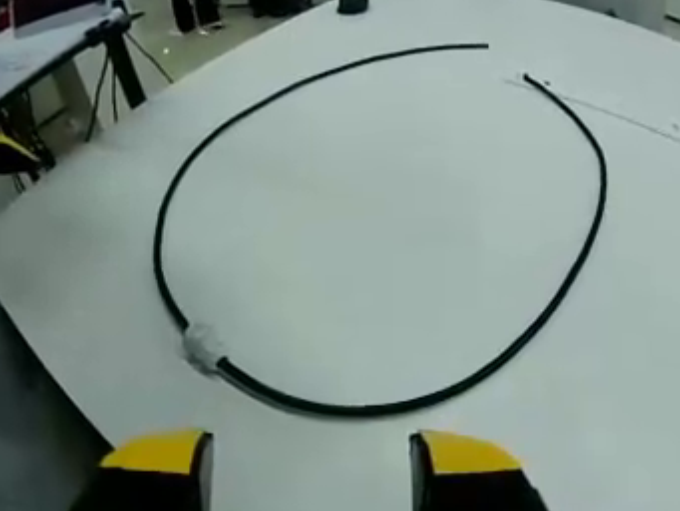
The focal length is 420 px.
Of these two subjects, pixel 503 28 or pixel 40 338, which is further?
pixel 503 28

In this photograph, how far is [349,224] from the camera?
334 millimetres

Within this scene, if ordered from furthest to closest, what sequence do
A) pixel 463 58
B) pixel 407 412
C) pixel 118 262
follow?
pixel 463 58 → pixel 118 262 → pixel 407 412

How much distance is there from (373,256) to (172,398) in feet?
0.56

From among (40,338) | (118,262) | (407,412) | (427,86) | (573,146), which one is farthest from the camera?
(427,86)

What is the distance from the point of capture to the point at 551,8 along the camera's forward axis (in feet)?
2.49

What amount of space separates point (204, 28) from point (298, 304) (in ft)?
12.69

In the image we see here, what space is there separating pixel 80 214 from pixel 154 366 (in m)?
0.23

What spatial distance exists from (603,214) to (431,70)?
0.31 metres

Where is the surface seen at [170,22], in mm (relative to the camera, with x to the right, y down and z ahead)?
(-1746, -2438, 3663)

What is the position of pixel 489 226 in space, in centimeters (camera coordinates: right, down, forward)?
(11.8, -2.3, 31.8)

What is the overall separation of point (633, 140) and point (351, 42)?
44.4 cm

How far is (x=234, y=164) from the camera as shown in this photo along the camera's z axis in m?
0.41

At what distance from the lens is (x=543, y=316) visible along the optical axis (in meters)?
0.26

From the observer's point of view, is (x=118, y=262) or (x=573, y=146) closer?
(x=118, y=262)

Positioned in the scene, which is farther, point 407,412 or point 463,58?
point 463,58

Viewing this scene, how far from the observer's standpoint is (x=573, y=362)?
23.3 cm

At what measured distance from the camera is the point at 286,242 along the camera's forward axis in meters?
0.33

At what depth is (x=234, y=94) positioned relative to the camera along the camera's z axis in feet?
1.71

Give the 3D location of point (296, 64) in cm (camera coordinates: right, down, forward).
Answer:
(-6.2, -27.8, 56.8)

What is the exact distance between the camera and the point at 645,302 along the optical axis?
25.4 cm

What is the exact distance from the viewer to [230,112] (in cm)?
48.5

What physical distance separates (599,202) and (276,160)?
1.009ft
